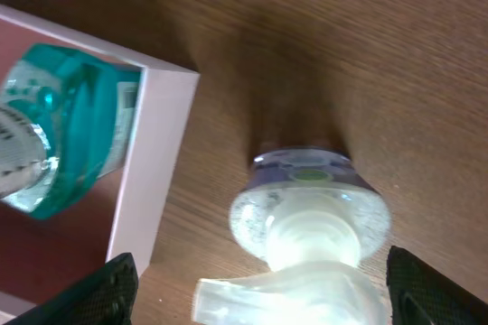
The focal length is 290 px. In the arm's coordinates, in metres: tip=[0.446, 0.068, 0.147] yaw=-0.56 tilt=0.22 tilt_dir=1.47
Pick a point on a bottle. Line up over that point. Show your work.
Bottle: at (49, 134)
Spot straight below the gripper: (260, 210)
Error right in the picture ~ -0.081 m
Error up in the picture ~ 0.040 m
Picture right, in the arm's axes = (cos(yaw), sin(yaw)) = (cos(-0.56), sin(-0.56)) = (0.847, -0.531)
Picture up, in the arm's axes = (-sin(yaw), cos(yaw)) = (0.531, 0.847)
Move = error right * picture right + error up * picture up = -0.081 * (0.847, -0.531) + 0.040 * (0.531, 0.847) = (-0.047, 0.077) m
Target = tip + move = (0.446, 0.068) + (-0.047, 0.077) = (0.399, 0.145) m
Length of the move = sqrt((-0.047)**2 + 0.077**2) = 0.090 m
Already lined up (within 0.02 m)? 0.090 >= 0.02, so no
